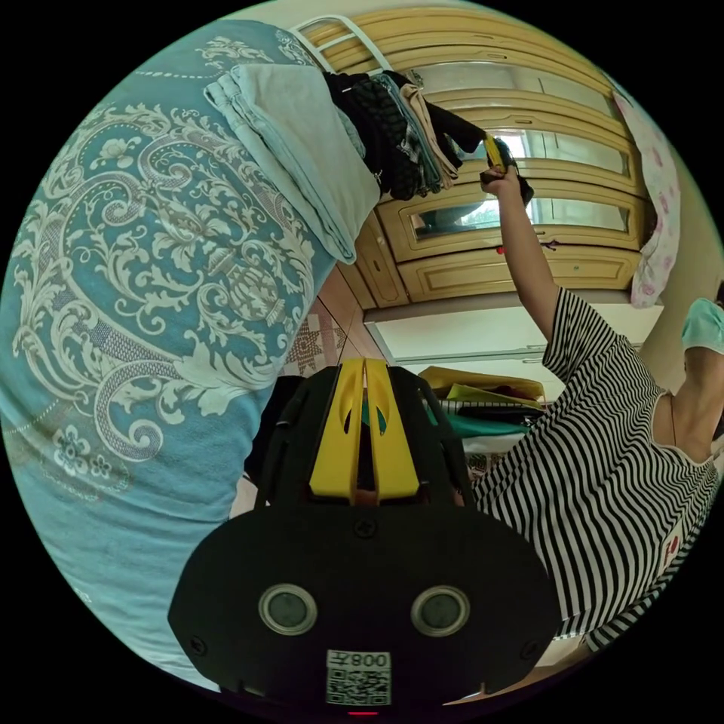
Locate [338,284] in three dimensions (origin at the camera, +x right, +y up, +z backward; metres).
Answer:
(-0.318, 0.967, -2.344)

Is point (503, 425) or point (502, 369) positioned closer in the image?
point (503, 425)

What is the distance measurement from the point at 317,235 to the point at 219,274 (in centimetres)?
34.6

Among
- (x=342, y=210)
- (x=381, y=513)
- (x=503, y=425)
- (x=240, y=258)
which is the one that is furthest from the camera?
(x=503, y=425)

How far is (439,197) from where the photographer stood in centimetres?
135.9

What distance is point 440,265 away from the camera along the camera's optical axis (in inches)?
79.96

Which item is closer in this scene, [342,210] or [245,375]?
[245,375]

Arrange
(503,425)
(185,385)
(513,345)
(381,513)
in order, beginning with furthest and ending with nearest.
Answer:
1. (513,345)
2. (503,425)
3. (185,385)
4. (381,513)

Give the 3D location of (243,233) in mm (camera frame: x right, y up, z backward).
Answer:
(-257, 282, -348)

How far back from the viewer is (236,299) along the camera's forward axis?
35.2 cm

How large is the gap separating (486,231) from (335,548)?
7.358 feet

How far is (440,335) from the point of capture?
2861 mm

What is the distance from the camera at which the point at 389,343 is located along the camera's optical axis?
3.351 metres

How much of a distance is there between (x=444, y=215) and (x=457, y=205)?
160 mm

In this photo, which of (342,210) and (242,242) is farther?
(342,210)

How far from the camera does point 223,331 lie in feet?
1.077

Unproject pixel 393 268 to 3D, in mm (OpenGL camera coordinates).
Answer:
(309, 1110, -2219)

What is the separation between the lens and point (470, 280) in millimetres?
2089

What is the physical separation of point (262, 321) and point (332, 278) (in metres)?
1.984

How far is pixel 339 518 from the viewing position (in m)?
0.049

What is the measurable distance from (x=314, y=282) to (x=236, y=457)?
0.482m

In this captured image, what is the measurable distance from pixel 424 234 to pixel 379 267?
0.650m

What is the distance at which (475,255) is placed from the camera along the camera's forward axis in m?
1.773
